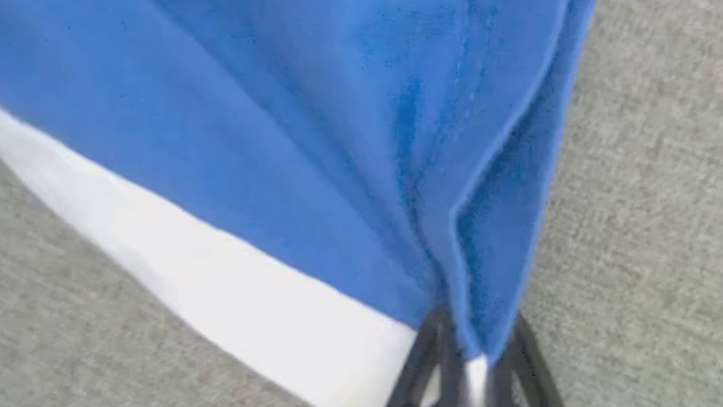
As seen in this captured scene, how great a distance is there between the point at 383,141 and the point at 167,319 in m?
0.05

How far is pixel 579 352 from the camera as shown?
94 millimetres

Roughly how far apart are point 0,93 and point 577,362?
0.331ft

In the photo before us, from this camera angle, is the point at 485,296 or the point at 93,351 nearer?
the point at 485,296

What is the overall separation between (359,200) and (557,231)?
3.0 cm

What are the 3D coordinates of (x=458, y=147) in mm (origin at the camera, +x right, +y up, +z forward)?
(14, 8, 97)

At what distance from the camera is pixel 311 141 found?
0.346ft

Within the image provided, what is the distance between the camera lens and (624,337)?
0.304ft

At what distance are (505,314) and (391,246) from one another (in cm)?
2.0

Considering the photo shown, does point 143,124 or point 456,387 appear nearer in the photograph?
point 456,387

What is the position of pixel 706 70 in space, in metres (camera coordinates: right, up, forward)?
(0.053, 0.021, 0.098)

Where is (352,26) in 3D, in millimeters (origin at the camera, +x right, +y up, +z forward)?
(-1, 26, 100)

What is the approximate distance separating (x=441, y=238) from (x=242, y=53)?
0.04 metres

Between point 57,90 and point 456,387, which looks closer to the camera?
point 456,387

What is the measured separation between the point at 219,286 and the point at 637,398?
0.07m

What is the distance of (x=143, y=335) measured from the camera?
11.4 centimetres

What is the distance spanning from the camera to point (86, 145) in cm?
11.4

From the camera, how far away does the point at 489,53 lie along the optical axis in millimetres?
101

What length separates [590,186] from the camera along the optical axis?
0.10 meters

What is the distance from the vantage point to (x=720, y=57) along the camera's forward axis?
0.10 metres

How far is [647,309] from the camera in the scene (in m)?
0.09
